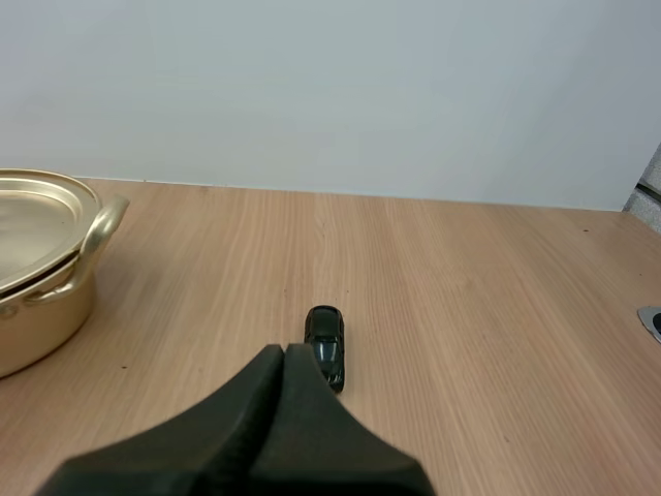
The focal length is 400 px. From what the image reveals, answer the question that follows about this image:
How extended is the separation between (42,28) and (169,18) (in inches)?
4.82

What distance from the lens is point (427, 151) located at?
467 millimetres

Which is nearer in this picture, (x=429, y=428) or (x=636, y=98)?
(x=429, y=428)

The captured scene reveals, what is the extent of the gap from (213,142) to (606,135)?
0.455 metres

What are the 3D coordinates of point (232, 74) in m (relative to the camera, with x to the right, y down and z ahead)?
(-0.104, -0.184, 0.412)

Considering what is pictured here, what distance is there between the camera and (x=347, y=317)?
12.45 inches

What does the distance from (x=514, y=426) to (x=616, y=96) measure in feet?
1.286

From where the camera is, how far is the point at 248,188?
0.484m

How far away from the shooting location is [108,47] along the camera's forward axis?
15.47 inches

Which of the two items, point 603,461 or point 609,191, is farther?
point 609,191

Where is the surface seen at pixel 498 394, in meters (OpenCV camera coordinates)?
(0.111, 0.096, 0.268)

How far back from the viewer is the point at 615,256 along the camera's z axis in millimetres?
428

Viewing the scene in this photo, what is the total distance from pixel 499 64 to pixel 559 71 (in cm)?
6.6

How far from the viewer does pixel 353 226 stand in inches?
17.01

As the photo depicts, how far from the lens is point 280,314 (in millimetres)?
313

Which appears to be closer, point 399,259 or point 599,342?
point 599,342

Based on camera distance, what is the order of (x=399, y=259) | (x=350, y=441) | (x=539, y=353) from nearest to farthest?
(x=350, y=441) < (x=539, y=353) < (x=399, y=259)

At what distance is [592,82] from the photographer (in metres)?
0.428

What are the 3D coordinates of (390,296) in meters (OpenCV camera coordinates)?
(0.049, 0.037, 0.343)

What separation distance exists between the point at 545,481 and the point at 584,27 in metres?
0.416

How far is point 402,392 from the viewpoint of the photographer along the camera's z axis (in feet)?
0.865

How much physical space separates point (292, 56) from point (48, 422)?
36.6 centimetres

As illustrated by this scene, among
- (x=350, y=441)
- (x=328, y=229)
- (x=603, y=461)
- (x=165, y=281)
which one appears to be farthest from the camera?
(x=328, y=229)
